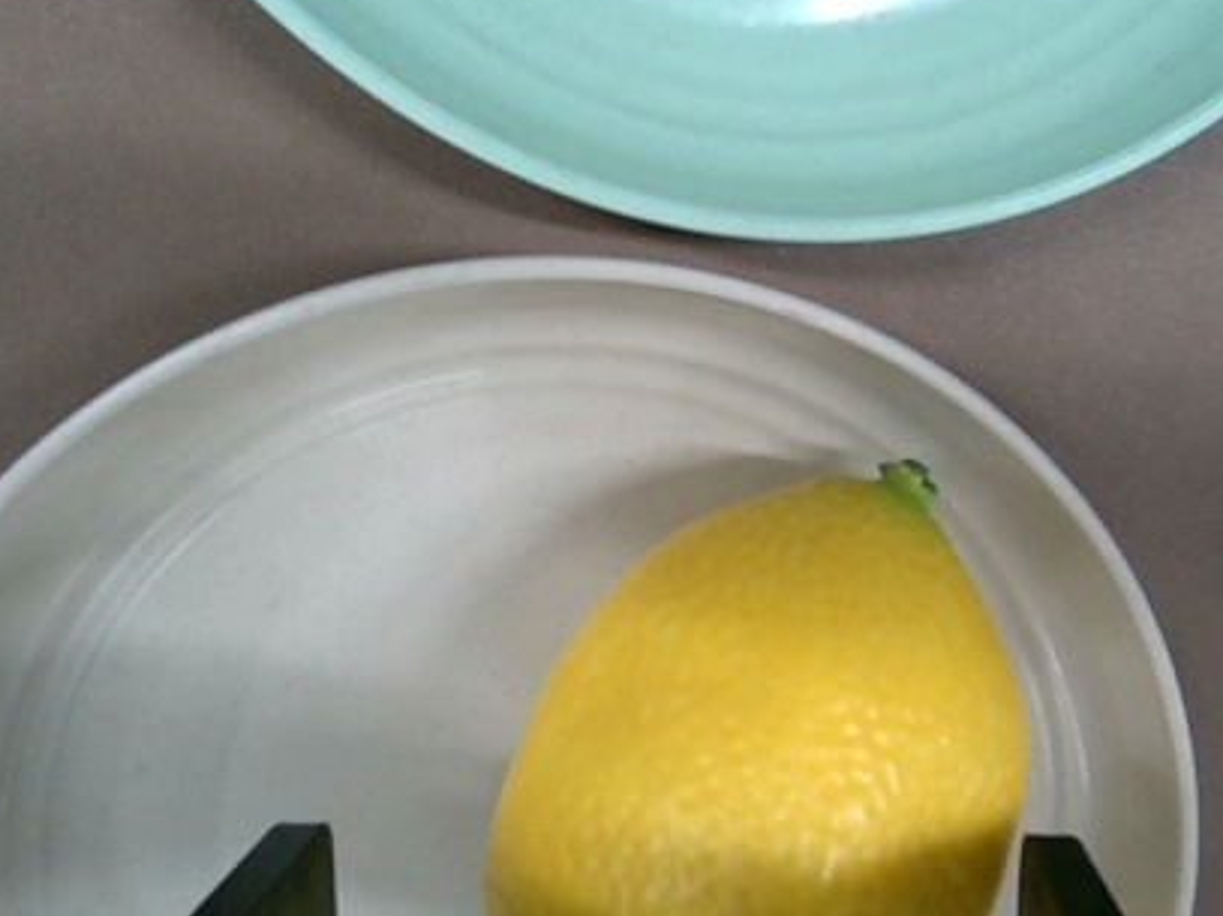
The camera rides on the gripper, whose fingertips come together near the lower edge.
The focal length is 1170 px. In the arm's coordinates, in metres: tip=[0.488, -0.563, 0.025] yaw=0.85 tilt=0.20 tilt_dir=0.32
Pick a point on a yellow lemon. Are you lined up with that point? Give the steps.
Yellow lemon: pixel (761, 797)
Spot straight below the gripper: (678, 888)
Offset right in the picture ≈ 0.006 m
Offset up in the picture ≈ 0.029 m
Picture right, in the arm's axes = (cos(yaw), sin(yaw)) = (cos(0.85), sin(0.85)) = (0.660, 0.751)
Picture up, in the arm's axes = (-sin(yaw), cos(yaw)) = (-0.751, 0.660)
Move = offset right · picture right + offset up · picture up = 0.006 · (0.660, 0.751) + 0.029 · (-0.751, 0.660) = (-0.018, 0.024) m
Target = tip + move = (0.488, -0.563) + (-0.018, 0.024) = (0.470, -0.539) m
Distance to move = √((-0.018)² + 0.024²) = 0.030 m
Lined up (within 0.02 m)? 0.030 ≥ 0.02, so no
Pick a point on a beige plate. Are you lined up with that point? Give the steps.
Beige plate: pixel (232, 620)
Spot straight below the gripper: (678, 888)
Offset right in the picture ≈ -0.064 m
Offset up in the picture ≈ 0.036 m
Picture right, in the arm's axes = (cos(yaw), sin(yaw)) = (cos(0.85), sin(0.85)) = (0.660, 0.751)
Picture up, in the arm's axes = (-sin(yaw), cos(yaw)) = (-0.751, 0.660)
Move = offset right · picture right + offset up · picture up = -0.064 · (0.660, 0.751) + 0.036 · (-0.751, 0.660) = (-0.069, -0.024) m
Target = tip + move = (0.488, -0.563) + (-0.069, -0.024) = (0.419, -0.587) m
Distance to move = √((-0.069)² + (-0.024)²) = 0.073 m
Lined up (within 0.02 m)? 0.073 ≥ 0.02, so no
